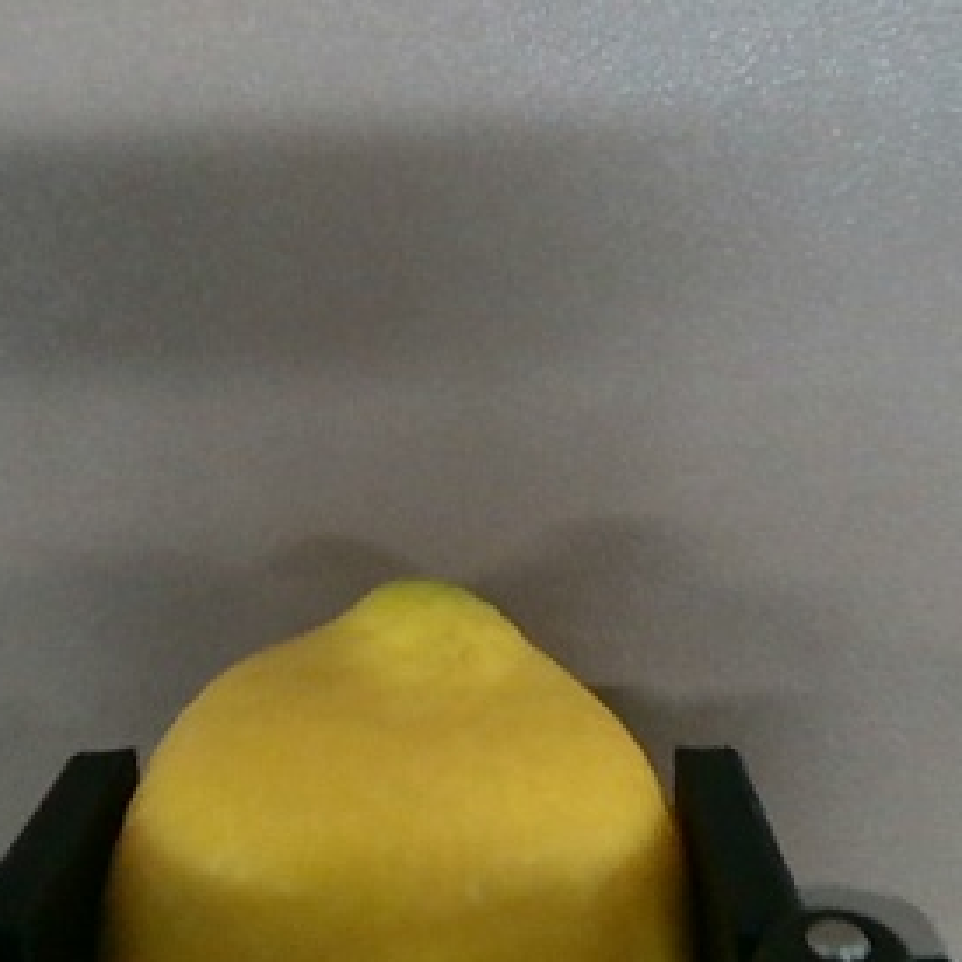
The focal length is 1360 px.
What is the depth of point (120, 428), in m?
0.164
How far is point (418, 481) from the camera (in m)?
0.165
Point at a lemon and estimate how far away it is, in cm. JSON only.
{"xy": [397, 900], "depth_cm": 11.9}
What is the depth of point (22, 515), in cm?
16.6
